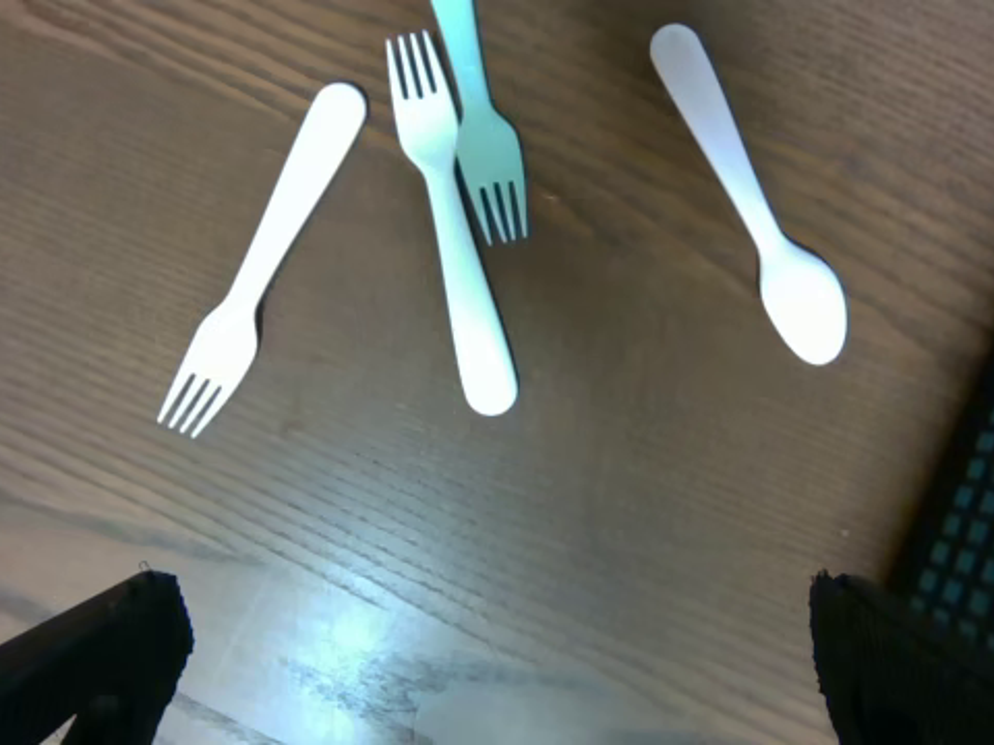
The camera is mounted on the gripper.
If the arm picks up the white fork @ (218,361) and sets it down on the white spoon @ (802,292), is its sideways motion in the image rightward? yes
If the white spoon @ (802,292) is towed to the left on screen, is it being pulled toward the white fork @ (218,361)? yes
